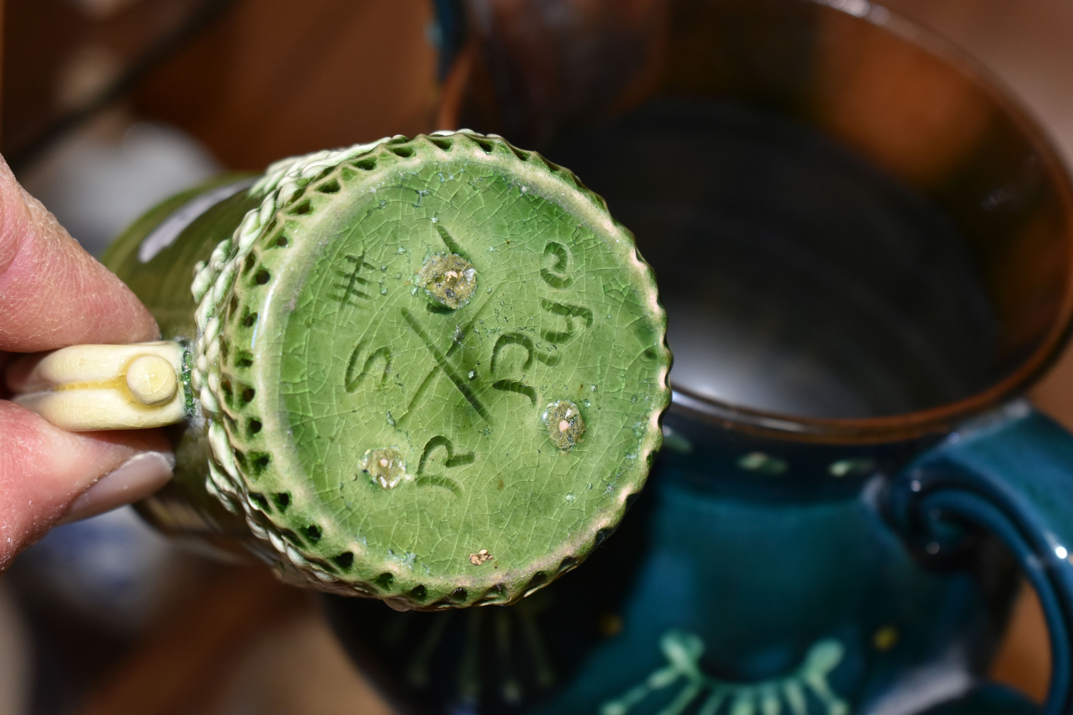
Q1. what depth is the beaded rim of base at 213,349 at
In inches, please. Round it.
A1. 6 inches.

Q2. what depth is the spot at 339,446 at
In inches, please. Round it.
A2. 6 inches.

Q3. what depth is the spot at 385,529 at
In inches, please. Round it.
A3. 6 inches.

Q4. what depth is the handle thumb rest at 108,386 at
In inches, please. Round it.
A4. 6 inches.

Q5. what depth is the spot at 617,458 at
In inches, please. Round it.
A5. 6 inches.

